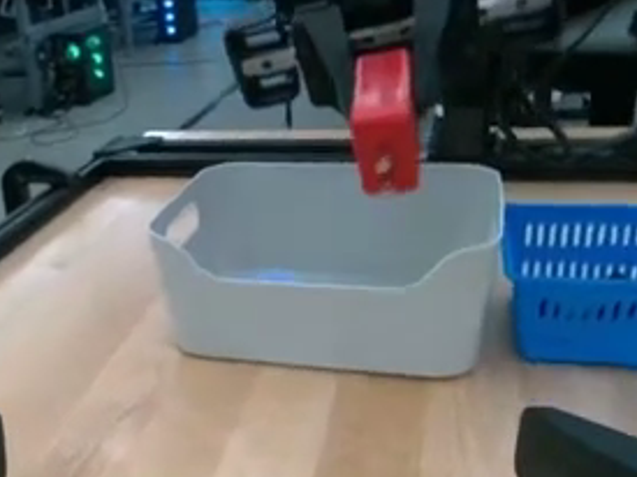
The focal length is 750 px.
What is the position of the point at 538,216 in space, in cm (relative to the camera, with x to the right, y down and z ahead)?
(13.5, -1.2, 50.5)

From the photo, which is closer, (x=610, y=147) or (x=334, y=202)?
(x=334, y=202)

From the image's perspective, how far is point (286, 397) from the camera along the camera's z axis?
407 mm

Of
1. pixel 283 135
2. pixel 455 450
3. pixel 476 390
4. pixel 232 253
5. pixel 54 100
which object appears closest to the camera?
pixel 455 450

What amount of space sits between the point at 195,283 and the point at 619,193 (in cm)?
40.8

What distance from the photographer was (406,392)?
0.411 metres

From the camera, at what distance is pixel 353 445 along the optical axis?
0.369m

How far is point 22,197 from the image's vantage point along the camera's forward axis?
0.718m

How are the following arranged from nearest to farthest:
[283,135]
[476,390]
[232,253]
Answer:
1. [476,390]
2. [232,253]
3. [283,135]

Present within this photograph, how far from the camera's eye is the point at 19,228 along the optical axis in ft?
2.050

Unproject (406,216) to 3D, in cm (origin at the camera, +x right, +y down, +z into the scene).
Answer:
(5.6, -1.4, 52.2)

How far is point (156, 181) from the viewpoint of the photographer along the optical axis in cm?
75.7

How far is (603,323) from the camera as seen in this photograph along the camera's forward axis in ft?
1.357

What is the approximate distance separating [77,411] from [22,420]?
0.031m

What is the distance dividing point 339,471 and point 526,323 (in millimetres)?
139

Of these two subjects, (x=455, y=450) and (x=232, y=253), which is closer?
(x=455, y=450)

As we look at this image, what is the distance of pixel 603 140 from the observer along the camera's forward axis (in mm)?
737

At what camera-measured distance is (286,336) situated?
0.424m

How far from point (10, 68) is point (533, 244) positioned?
4.428 meters

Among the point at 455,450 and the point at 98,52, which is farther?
the point at 98,52

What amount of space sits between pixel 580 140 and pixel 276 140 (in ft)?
0.954

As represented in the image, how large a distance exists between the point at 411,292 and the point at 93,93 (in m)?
4.668

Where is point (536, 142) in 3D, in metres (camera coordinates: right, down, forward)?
(0.199, -0.088, 0.758)
